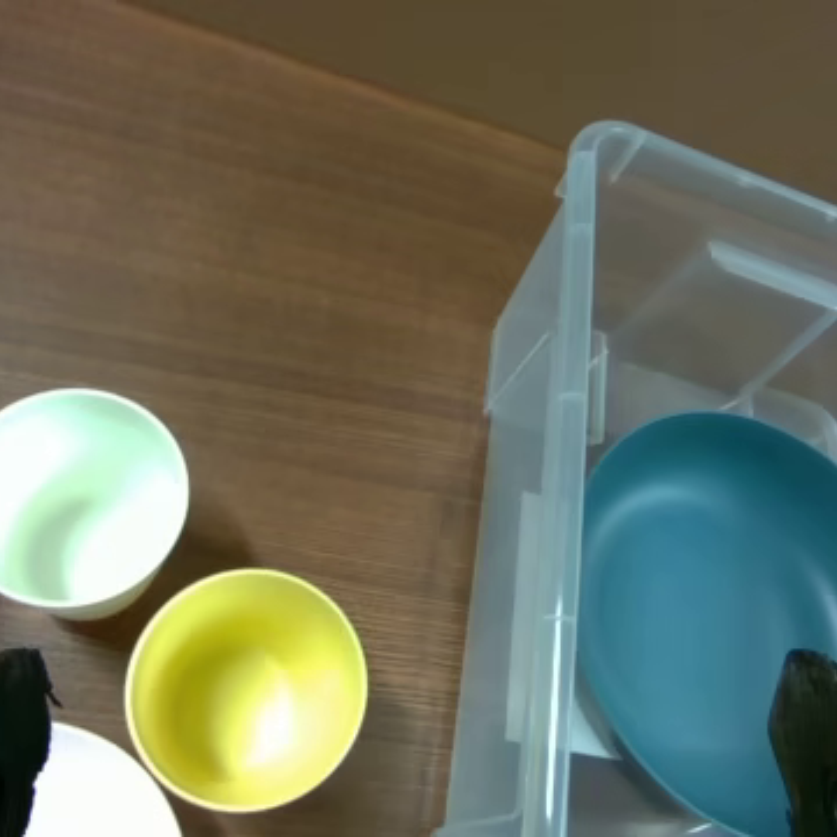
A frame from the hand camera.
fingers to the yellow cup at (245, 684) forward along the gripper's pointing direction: 16 centimeters
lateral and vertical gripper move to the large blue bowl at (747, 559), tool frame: 17 centimeters right, 17 centimeters down
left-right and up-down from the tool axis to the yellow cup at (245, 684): 7 centimeters left, 16 centimeters down
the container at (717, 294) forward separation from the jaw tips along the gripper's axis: 32 centimeters
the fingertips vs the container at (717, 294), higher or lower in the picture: lower
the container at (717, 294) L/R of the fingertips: right
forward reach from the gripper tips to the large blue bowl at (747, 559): 25 centimeters
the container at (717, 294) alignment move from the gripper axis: 16 centimeters right, 4 centimeters down
